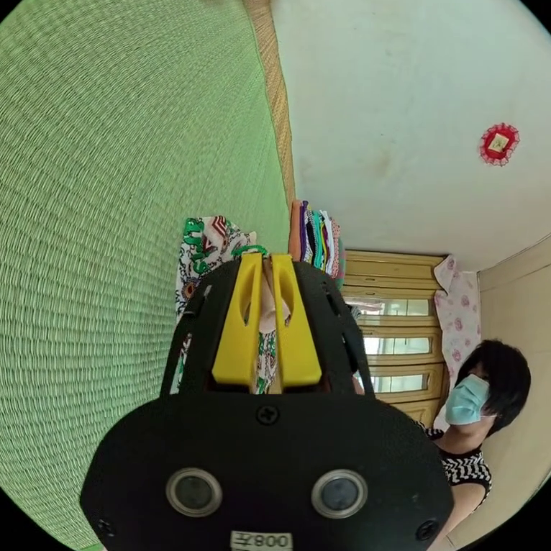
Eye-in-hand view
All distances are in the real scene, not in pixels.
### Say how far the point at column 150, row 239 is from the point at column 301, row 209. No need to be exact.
~52 in

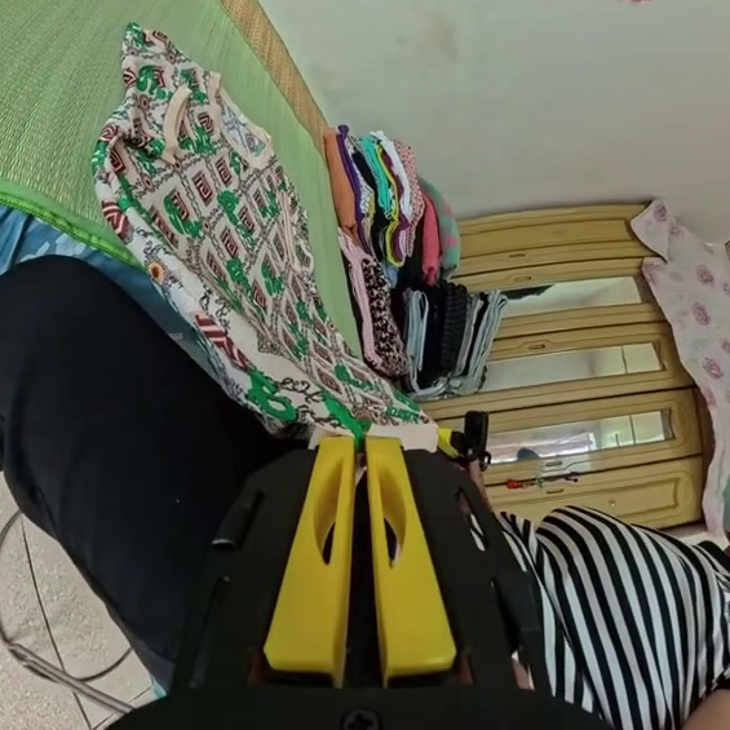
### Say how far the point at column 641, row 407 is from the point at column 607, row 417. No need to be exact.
~10 in

